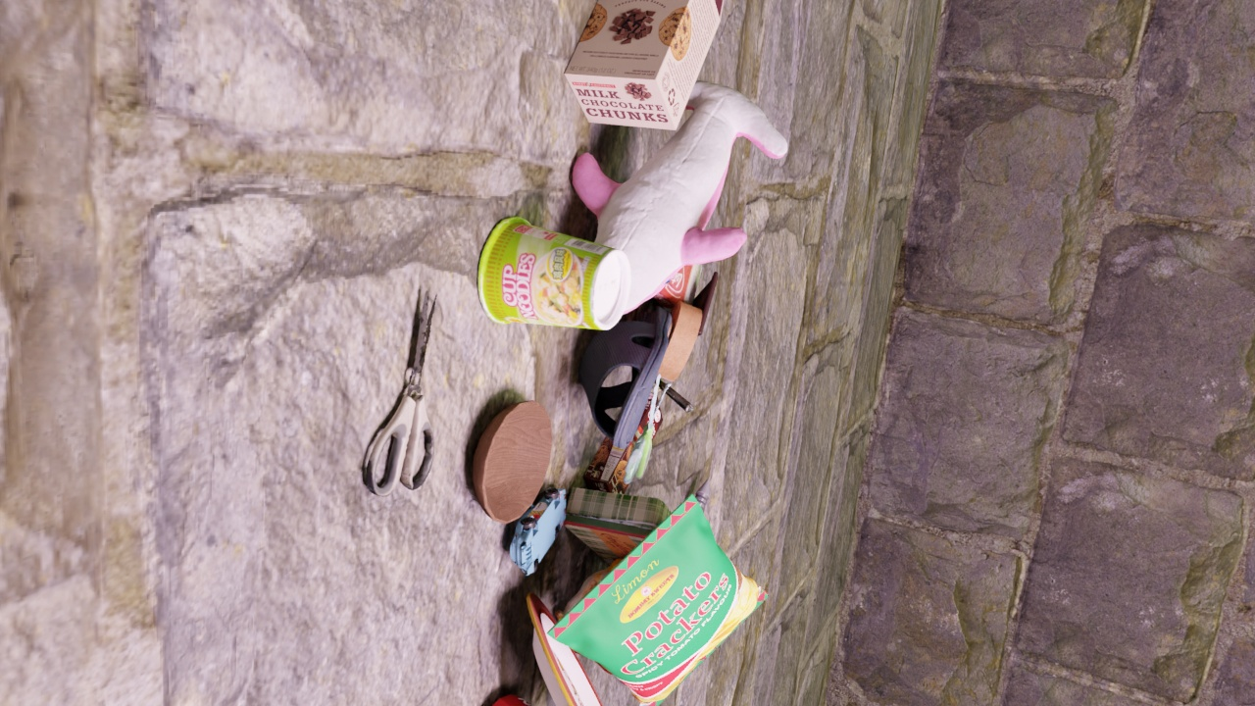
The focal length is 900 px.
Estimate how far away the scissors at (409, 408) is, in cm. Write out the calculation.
Opposite edges: (435, 301), (372, 493)
Real span across the view ≈ 15.8 cm
Span in the image = √((435 - 372)² + (493 - 301)²) = 202 px
Distance = focal length × real span / span in the image = 900 × 15.8 / 202 = 70.4 cm
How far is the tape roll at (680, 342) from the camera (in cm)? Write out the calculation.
Opposite edges: (690, 304), (672, 382)
Real span across the view ≈ 9.7 cm
Span in the image = √((690 - 672)² + (382 - 304)²) = 80 px
Distance = focal length × real span / span in the image = 900 × 9.7 / 80 = 109.1 cm
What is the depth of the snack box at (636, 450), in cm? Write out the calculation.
Opposite edges: (659, 385), (599, 491)
Real span across the view ≈ 14.6 cm
Span in the image = √((659 - 599)² + (491 - 385)²) = 122 px
Distance = focal length × real span / span in the image = 900 × 14.6 / 122 = 107.7 cm
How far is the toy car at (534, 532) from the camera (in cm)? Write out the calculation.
Opposite edges: (564, 489), (515, 565)
Real span across the view ≈ 9.3 cm
Span in the image = √((564 - 515)² + (565 - 489)²) = 90 px
Distance = focal length × real span / span in the image = 900 × 9.3 / 90 = 93.0 cm
